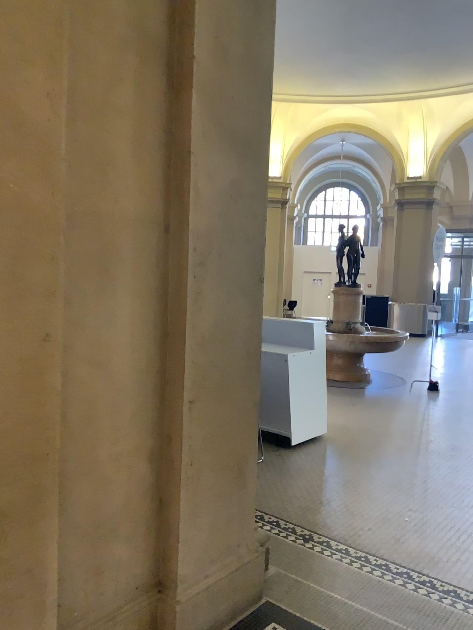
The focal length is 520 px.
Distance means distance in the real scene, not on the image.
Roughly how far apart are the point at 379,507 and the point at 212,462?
188 centimetres

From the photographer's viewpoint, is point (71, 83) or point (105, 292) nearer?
point (71, 83)

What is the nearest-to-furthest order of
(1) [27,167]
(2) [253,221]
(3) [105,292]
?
1. (1) [27,167]
2. (3) [105,292]
3. (2) [253,221]

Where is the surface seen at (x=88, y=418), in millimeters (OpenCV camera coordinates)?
(-535, 402, 1913)

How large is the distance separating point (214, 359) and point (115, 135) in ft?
3.27

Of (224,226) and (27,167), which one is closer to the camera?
(27,167)

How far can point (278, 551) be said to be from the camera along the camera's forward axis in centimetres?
301

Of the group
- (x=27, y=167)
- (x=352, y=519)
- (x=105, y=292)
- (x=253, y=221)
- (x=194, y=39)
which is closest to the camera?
(x=27, y=167)

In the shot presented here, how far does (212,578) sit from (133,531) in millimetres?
483

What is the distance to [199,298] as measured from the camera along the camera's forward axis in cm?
220

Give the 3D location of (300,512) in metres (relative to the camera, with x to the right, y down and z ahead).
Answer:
(0.44, 1.38, 3.55)

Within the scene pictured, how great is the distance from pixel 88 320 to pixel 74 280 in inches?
6.1

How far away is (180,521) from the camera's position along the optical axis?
7.31ft

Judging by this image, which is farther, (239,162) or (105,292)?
(239,162)

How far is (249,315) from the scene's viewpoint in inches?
97.1

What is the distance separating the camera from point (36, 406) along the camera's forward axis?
5.36 feet

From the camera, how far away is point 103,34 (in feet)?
6.01

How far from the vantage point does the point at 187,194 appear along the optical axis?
7.00ft

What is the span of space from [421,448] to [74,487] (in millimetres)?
3904

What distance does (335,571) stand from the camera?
284 centimetres

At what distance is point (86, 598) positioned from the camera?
194cm

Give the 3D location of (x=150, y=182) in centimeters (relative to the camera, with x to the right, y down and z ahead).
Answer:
(-34, -50, 206)

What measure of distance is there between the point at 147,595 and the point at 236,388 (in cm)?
93
